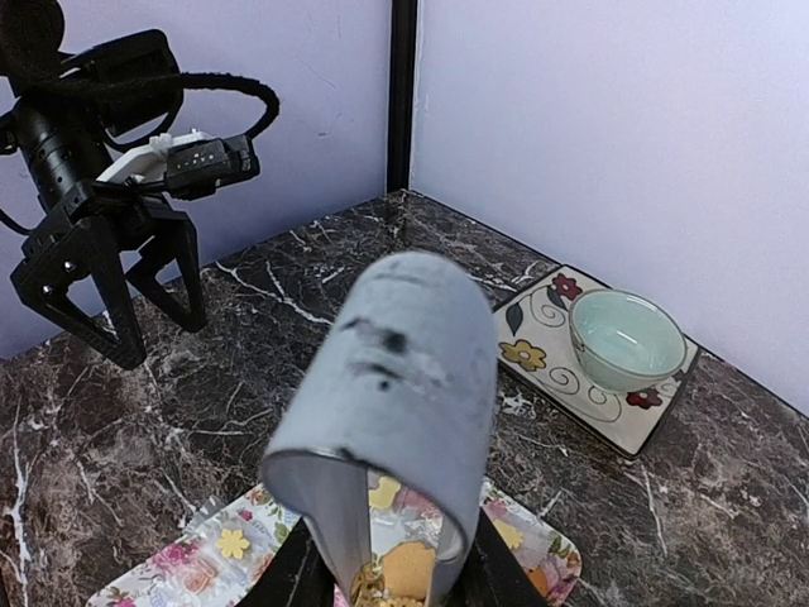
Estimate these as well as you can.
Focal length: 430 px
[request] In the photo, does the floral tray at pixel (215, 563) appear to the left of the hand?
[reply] yes
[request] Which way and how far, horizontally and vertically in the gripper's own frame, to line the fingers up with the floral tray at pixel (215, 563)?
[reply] left by 4.8 in, down by 7.0 in
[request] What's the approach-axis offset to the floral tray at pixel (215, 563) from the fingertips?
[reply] 3.2 in
